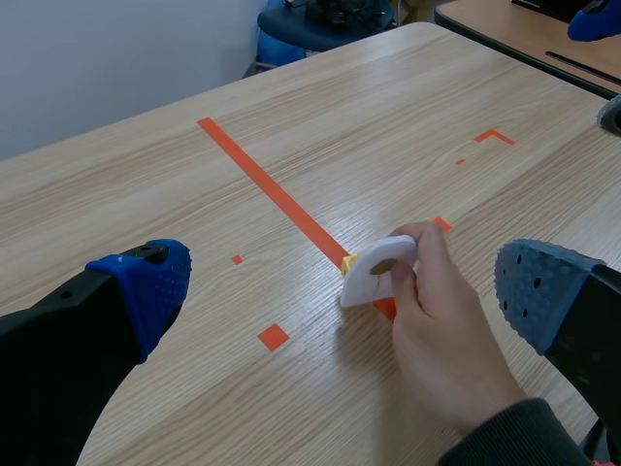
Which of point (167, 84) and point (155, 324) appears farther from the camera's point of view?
point (167, 84)

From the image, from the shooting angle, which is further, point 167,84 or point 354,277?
point 167,84

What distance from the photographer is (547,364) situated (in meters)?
0.32

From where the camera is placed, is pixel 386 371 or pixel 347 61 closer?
pixel 386 371

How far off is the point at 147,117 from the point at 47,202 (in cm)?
17.7

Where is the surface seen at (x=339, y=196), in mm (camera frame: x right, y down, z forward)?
(29, -51, 435)

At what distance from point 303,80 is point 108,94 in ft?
2.26

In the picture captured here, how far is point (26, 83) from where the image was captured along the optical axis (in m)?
0.80

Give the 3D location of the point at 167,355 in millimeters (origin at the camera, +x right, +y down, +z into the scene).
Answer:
(-120, 94, 312)

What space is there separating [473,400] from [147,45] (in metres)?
1.26

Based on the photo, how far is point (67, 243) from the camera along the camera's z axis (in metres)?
0.38

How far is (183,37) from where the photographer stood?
1.27m

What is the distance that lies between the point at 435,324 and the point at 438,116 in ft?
1.29

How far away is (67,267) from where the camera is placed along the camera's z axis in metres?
0.36

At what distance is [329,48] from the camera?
1.44 meters

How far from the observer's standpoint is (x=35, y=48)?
2.616 feet

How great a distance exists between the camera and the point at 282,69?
61.8 cm

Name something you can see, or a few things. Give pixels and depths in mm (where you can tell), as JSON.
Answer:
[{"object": "yellow studded block", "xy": [348, 263]}, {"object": "card", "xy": [378, 277], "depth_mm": 306}]
